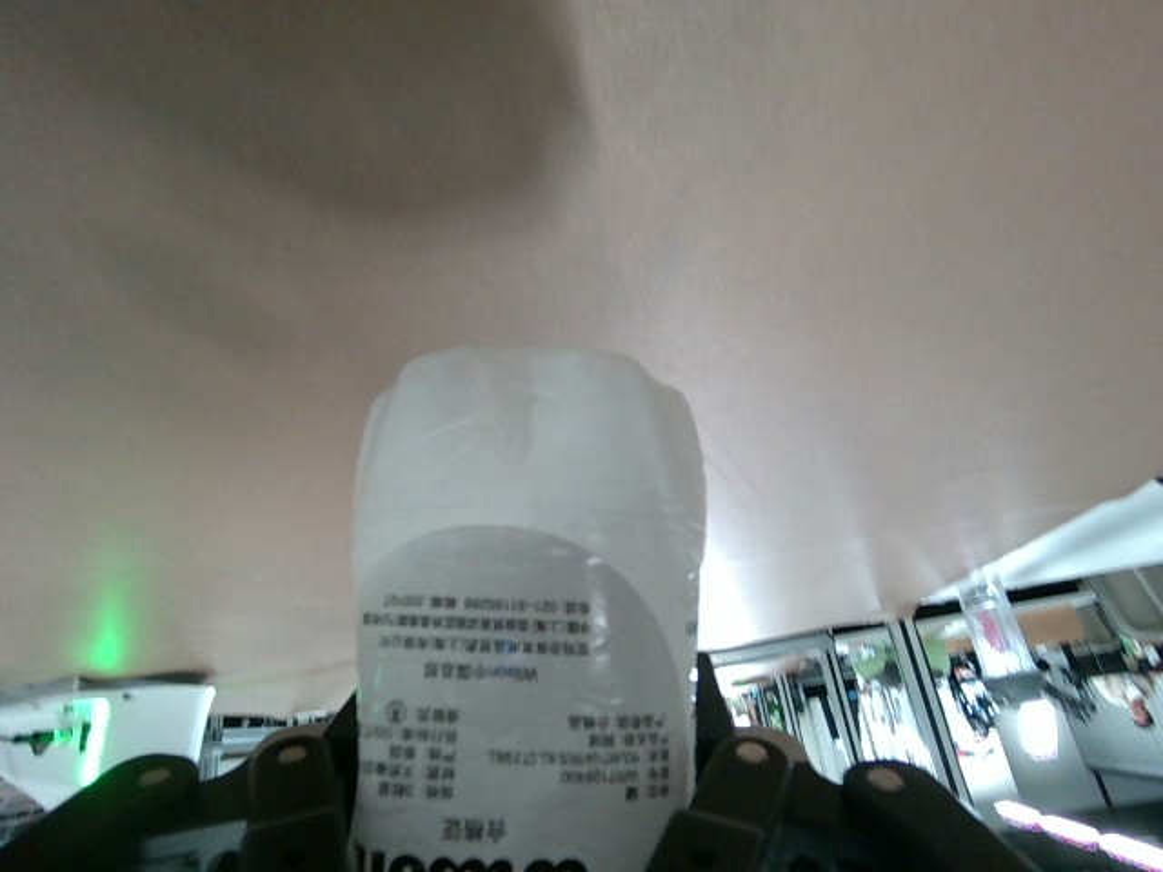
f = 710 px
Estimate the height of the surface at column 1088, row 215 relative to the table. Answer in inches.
~0 in
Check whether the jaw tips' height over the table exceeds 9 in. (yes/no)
no
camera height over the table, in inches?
~5 in
